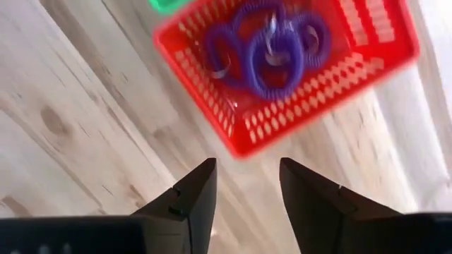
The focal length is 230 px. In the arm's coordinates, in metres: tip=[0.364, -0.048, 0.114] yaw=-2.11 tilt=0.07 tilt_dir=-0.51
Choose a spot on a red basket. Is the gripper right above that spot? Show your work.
Red basket: at (371, 24)
Spot straight below the gripper: (241, 113)
Offset right in the image ≈ 0.096 m
Offset up in the image ≈ 0.076 m
Image right, in the arm's axes = (cos(yaw), sin(yaw)) = (cos(-2.11), sin(-2.11)) = (-0.513, -0.858)
Image up, in the arm's axes = (-sin(yaw), cos(yaw)) = (0.858, -0.513)
Move = offset right × image right + offset up × image up = 0.096 × (-0.513, -0.858) + 0.076 × (0.858, -0.513) = (0.016, -0.121) m
Goal = tip + move = (0.364, -0.048) + (0.016, -0.121) = (0.380, -0.169) m
Length of the move = √(0.016² + (-0.121)²) = 0.122 m
Lined up (within 0.02 m)? 0.122 ≥ 0.02, so no
